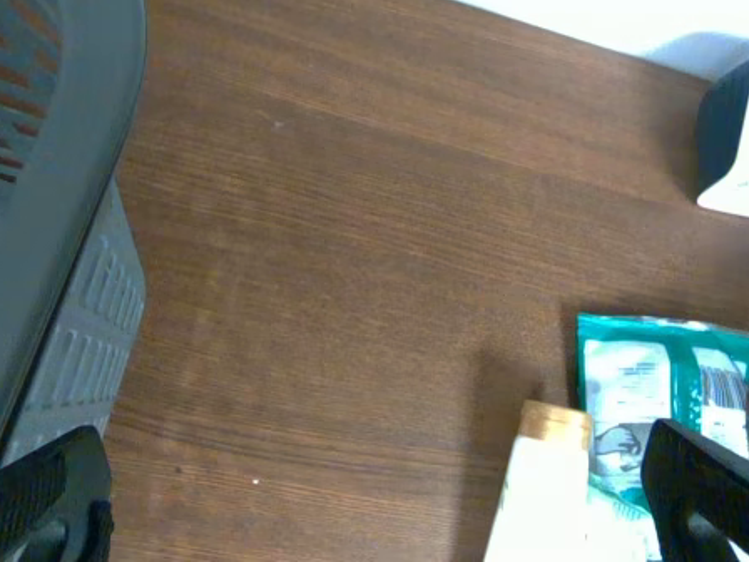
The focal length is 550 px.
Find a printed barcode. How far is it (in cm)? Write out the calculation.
Position in the image: (721, 383)
Edges: (702, 385), (744, 390)
Apparent size = sqrt((744 - 702)^2 + (390 - 385)^2) = 42 px
Physical size: about 3.2 cm
Distance from the camera = focal length * physical size / apparent size = 550 * 3.2 / 42 = 41.9 cm
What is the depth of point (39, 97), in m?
0.237
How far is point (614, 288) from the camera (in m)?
0.461
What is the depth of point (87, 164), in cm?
11.9
